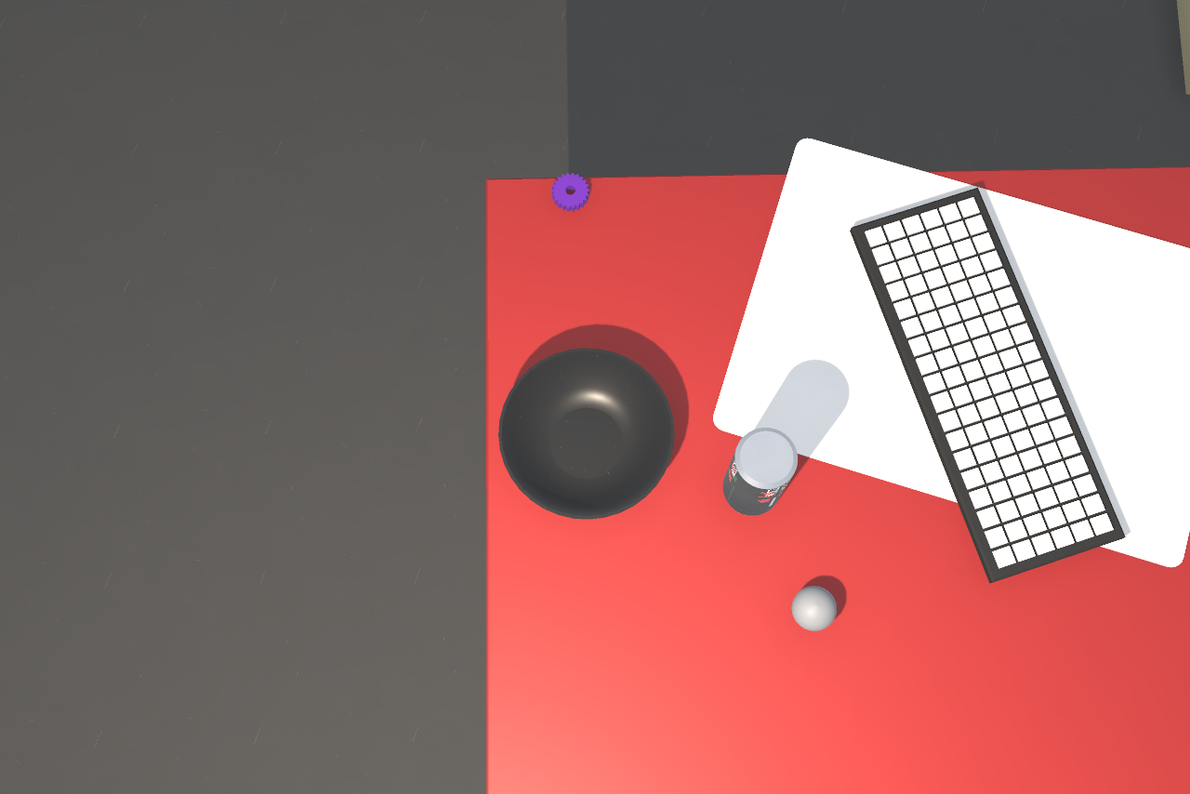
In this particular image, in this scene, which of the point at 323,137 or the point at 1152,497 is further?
the point at 323,137

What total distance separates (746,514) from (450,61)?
1035mm

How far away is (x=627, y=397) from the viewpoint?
4.652 ft

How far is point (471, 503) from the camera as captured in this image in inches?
79.49

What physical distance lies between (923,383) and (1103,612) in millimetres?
261

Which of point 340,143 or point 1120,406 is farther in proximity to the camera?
point 340,143

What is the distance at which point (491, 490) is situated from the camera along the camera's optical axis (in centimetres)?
141.1

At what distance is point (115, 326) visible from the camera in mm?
2081

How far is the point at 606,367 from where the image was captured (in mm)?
1409

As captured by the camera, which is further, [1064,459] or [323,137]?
[323,137]

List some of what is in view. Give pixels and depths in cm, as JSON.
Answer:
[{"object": "bowl", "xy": [586, 433], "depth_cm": 142.1}, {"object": "keyboard", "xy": [985, 386], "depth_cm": 141.7}]

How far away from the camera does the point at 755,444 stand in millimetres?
1285

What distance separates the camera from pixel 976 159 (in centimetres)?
214.2

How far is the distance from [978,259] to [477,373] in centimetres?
81.3

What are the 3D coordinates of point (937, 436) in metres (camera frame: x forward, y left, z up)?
(1.408, -0.315, -0.036)

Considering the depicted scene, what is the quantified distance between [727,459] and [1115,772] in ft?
1.436

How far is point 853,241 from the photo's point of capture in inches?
57.82

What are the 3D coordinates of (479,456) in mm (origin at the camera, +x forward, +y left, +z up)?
(2035, 154, -80)
